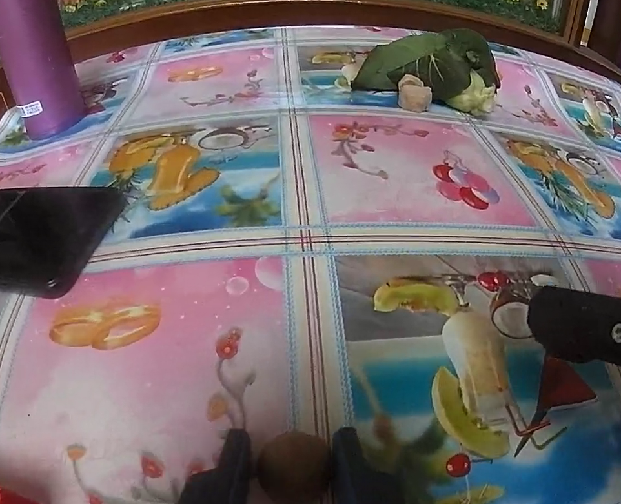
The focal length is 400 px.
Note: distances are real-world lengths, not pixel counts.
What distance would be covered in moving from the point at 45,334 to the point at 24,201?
0.350 ft

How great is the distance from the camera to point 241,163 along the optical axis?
0.237m

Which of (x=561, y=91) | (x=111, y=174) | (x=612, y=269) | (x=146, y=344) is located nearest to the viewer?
(x=146, y=344)

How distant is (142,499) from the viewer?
102 millimetres

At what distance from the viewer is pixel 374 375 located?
13.8cm

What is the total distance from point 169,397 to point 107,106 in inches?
12.45

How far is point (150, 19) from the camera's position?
91.9cm

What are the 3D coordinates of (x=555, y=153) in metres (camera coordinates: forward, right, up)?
(0.285, 0.205, 0.095)

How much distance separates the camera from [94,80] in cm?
37.2

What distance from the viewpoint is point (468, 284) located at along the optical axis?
0.171 metres

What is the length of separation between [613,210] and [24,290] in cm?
37.9

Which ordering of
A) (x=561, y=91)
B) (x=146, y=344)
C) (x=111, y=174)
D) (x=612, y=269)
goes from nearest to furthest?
(x=146, y=344) → (x=612, y=269) → (x=111, y=174) → (x=561, y=91)

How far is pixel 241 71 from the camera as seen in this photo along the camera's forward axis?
36.0 cm

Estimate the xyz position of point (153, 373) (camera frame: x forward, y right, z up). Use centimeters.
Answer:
(13.6, -5.9, -4.4)

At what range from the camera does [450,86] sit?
0.301 m

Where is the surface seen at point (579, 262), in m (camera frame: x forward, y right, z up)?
(0.188, 0.151, 0.003)

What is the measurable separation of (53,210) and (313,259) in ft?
0.497

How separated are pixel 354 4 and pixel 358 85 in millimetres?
839

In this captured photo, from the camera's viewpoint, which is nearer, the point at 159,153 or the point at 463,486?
the point at 463,486

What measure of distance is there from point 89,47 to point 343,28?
0.942 metres

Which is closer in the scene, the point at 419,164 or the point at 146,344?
the point at 146,344

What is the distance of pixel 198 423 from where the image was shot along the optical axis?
0.123m

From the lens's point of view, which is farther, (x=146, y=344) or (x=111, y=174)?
(x=111, y=174)
